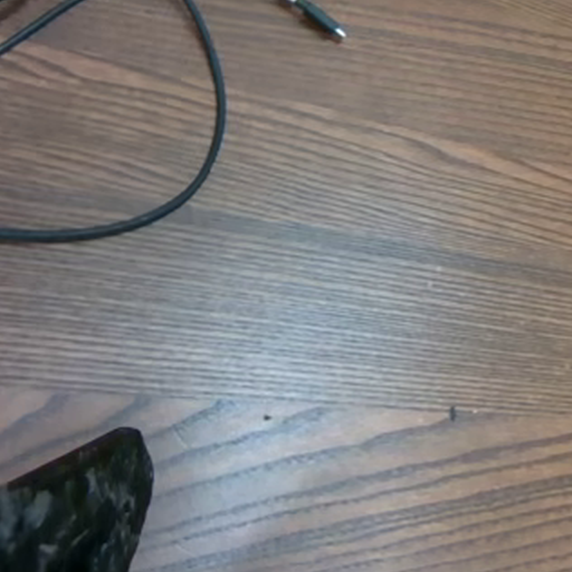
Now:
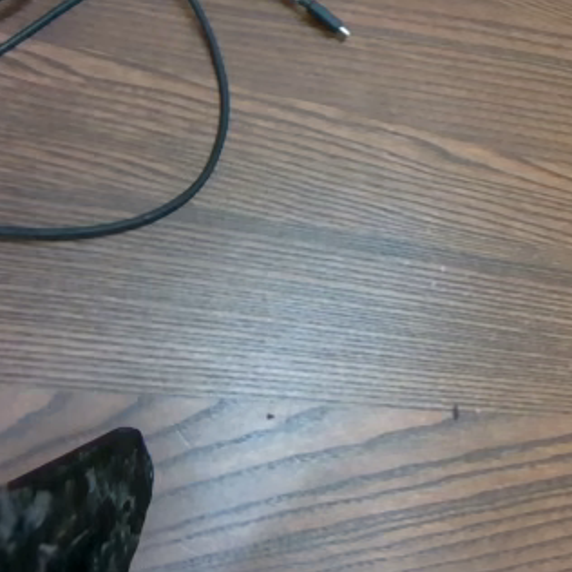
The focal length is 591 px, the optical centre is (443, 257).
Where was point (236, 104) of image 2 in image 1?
[232, 105]
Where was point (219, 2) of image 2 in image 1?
[216, 4]
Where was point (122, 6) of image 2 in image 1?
[118, 8]
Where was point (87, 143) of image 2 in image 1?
[84, 145]
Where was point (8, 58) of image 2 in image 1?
[4, 60]
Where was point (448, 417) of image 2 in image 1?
[445, 417]
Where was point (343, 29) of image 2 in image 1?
[339, 31]
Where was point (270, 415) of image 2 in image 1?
[267, 416]
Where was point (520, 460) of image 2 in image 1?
[517, 460]
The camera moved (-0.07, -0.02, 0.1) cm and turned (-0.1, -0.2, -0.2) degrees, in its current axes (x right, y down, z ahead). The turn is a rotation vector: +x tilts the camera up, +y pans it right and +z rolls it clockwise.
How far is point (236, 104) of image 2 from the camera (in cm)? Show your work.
Same point in image 1: (232, 105)
Lens distortion: small
With the camera's turn undone = (232, 105) rotated by (0.1, 0.2, 0.2) degrees = (235, 103)
Disparity in x = 235 - 236 = -1 px, too small to triangulate
Depth: about 31.1 cm
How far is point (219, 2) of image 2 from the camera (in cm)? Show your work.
Same point in image 1: (216, 4)
Lens distortion: small
With the camera's turn undone = (216, 4) rotated by (0.1, 0.2, 0.2) degrees = (219, 2)
Disparity in x = 219 - 219 = 0 px, too small to triangulate
Depth: about 32.4 cm
